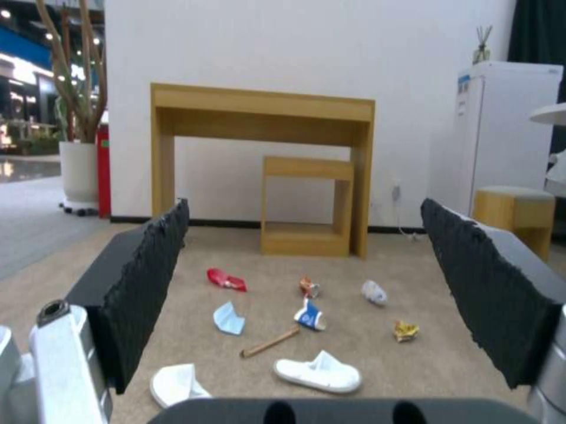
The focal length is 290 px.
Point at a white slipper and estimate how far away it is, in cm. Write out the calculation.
Location: (325, 374)
Edge pixels: (280, 359), (361, 380)
Span in pixels = √((361 − 280)² + (380 − 359)²) = 84 px
True span ≈ 24.1 cm
Distance = focal length × true span ÷ span in pixels = 290 × 24.1 ÷ 84 = 83.2 cm
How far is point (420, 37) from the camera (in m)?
2.297
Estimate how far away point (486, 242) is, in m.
0.092
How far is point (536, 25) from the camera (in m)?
2.356
